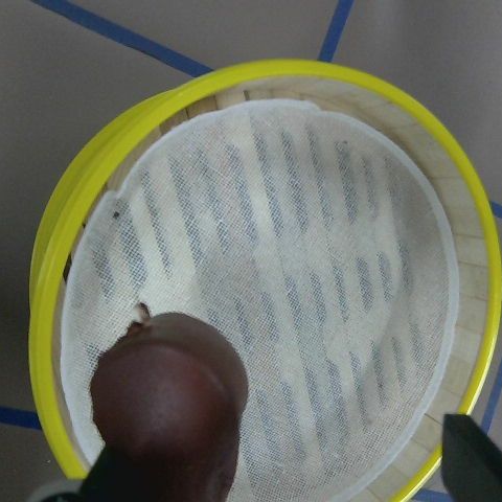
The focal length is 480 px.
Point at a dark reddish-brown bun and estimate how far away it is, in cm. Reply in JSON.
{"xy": [168, 391], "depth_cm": 11.5}
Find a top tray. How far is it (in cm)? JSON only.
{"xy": [485, 245], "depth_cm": 24.3}
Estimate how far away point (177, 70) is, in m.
0.307
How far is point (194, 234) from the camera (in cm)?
22.2
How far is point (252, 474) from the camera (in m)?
0.249
